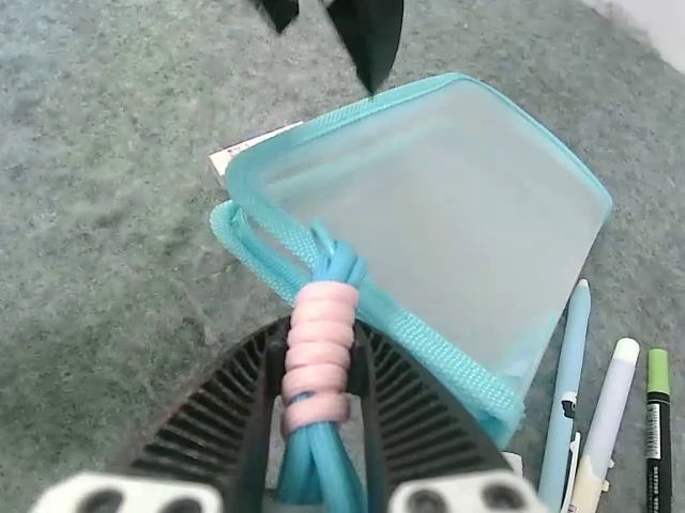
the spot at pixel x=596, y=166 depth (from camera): 12.6in.
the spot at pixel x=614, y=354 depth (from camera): 10.2in.
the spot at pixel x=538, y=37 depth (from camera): 14.8in.
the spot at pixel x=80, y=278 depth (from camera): 9.7in.
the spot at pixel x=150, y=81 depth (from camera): 12.3in.
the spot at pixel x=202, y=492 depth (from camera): 2.9in.
